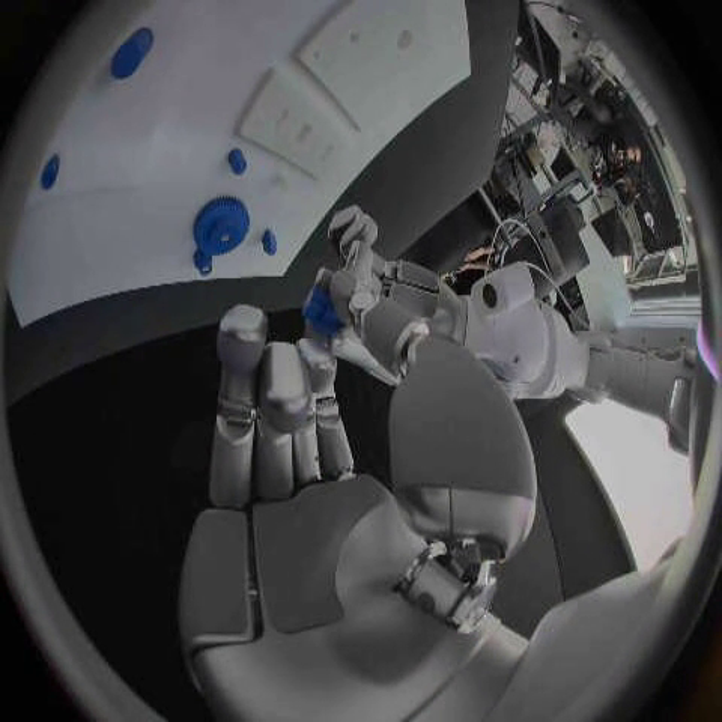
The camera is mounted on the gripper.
**how far away is the surface at <190, 316> from the camera in this shot
In cm, please.**
25.6

**Give me the range from the camera to the surface at <291, 327>. In cm, please.**
91.6

**Tell me the distance from the viewpoint to the surface at <483, 223>. In cm, please.**
100.1

**How far back from the surface at <226, 288> is the surface at <396, 212> along the optical axis? In cm, please.**
11.7

